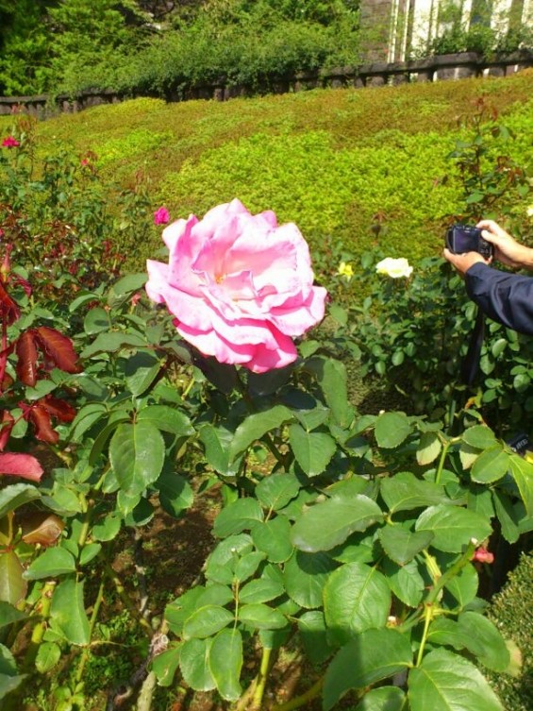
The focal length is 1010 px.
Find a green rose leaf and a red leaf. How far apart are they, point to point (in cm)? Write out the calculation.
Green rose leaf: pixel (334, 521), depth ≈ 72.4 cm
Red leaf: pixel (26, 358), depth ≈ 90.5 cm
Offset in the image plane ≈ 28.9 cm
Depth offset = 90.5 - 72.4 = 18.1 cm
Distance = √(offset in the image plane² + depth offset²) = √(28.9² + 18.1²) = 34.1 cm
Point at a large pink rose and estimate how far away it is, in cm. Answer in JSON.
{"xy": [239, 285], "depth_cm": 75.7}
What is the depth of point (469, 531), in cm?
72.7
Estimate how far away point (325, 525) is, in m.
0.722
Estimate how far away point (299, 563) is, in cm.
76.6
